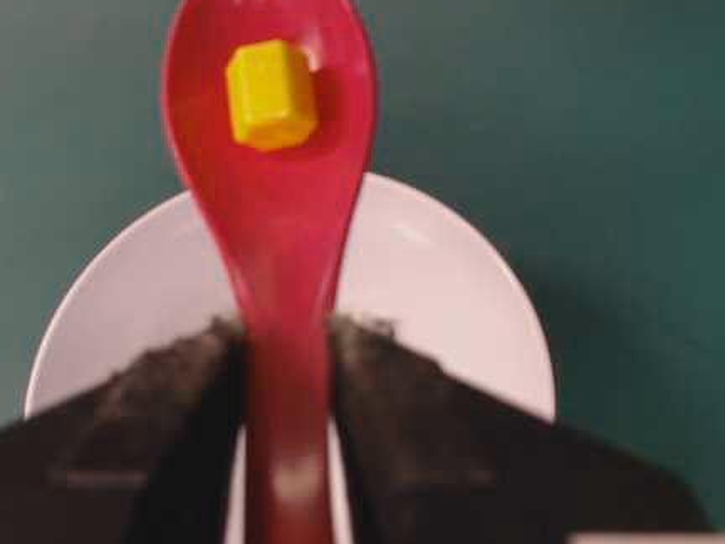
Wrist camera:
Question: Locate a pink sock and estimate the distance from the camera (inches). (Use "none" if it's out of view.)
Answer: none

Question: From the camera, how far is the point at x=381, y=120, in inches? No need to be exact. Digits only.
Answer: 16

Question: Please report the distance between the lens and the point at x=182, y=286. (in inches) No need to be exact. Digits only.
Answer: 14

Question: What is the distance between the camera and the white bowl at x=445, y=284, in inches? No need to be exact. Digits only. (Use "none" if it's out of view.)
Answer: 13

